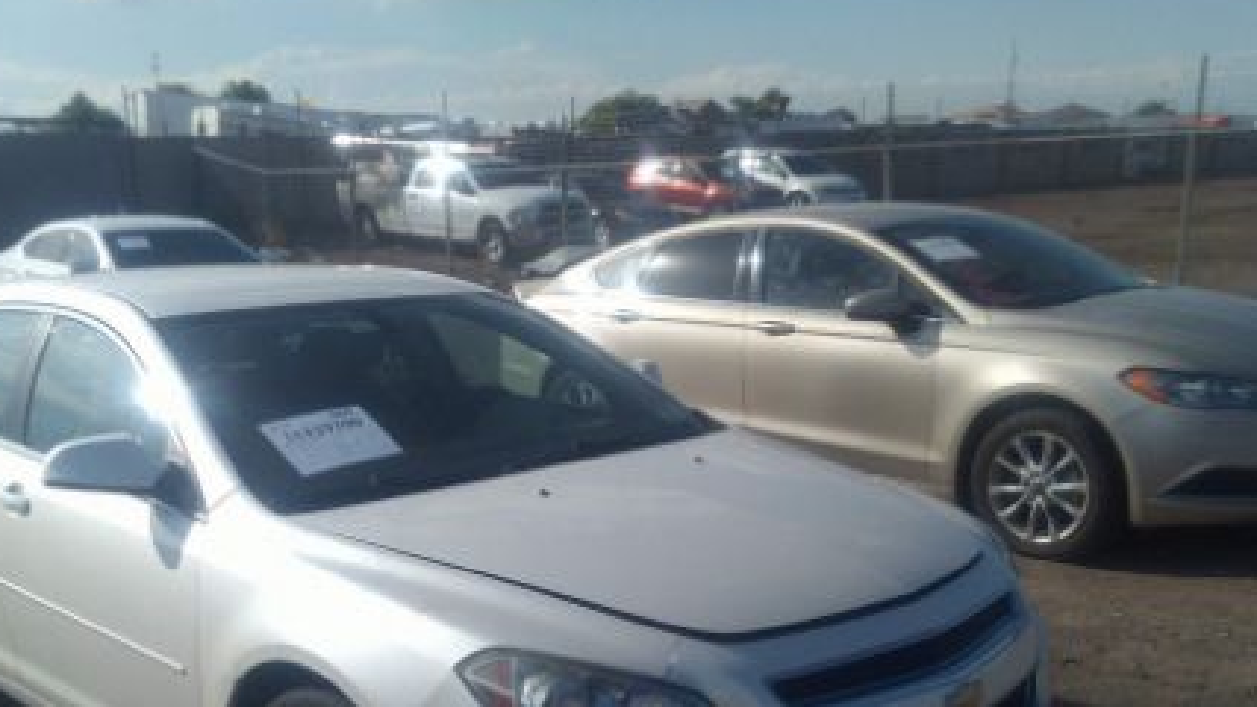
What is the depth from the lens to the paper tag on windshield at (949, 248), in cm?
741.4
